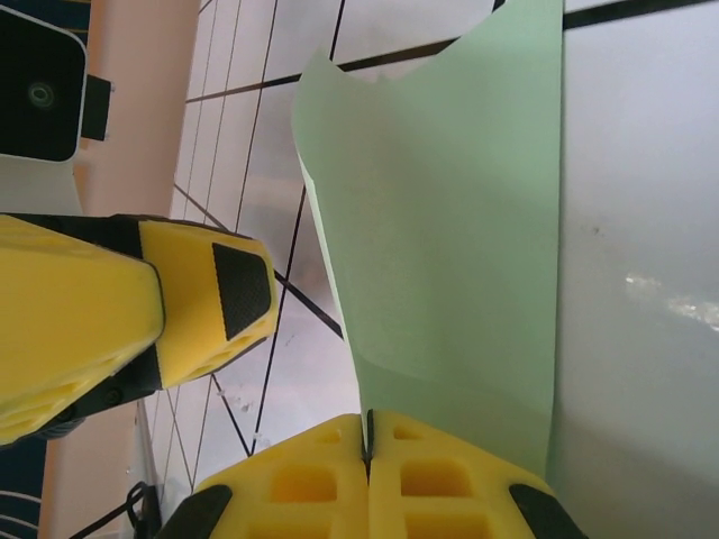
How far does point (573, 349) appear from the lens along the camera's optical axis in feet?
0.291

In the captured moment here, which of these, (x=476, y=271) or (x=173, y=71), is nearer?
(x=476, y=271)

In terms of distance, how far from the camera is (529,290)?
0.320 feet

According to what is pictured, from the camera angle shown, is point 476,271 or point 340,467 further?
point 476,271

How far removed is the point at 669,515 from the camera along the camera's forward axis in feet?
0.237

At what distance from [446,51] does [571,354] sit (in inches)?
3.65

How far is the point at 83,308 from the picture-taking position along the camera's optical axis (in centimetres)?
8.5

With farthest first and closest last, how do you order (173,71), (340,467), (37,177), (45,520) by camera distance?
1. (45,520)
2. (173,71)
3. (37,177)
4. (340,467)

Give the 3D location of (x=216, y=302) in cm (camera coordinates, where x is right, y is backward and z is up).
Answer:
(-4.3, -13.3, -0.8)

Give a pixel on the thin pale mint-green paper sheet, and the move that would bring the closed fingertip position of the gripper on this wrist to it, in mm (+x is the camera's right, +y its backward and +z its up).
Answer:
(449,225), offset (22, -26, 48)

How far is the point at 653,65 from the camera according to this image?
0.263ft

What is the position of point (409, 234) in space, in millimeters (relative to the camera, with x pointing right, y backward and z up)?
(14, -125, 11)

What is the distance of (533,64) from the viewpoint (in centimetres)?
10.3

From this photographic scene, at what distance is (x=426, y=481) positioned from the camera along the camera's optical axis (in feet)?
0.235

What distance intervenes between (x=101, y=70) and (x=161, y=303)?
560 millimetres

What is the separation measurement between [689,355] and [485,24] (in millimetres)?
94

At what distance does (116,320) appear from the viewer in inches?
3.45

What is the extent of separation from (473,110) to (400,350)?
0.218ft
